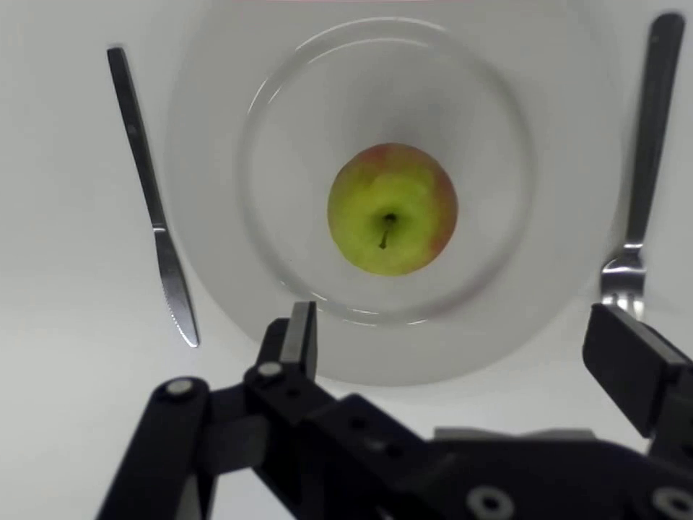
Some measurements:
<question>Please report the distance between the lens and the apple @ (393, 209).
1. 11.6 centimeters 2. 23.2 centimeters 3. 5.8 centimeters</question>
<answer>2</answer>
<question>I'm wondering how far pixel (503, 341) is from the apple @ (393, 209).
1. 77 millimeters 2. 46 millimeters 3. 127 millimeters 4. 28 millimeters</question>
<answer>3</answer>
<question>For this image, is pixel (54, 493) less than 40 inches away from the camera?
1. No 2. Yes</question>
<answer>2</answer>
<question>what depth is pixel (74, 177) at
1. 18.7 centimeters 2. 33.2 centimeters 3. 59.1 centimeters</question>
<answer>2</answer>
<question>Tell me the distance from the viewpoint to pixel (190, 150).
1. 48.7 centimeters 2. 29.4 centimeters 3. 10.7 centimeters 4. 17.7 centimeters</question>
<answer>2</answer>
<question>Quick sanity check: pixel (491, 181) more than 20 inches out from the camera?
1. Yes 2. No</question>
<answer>2</answer>
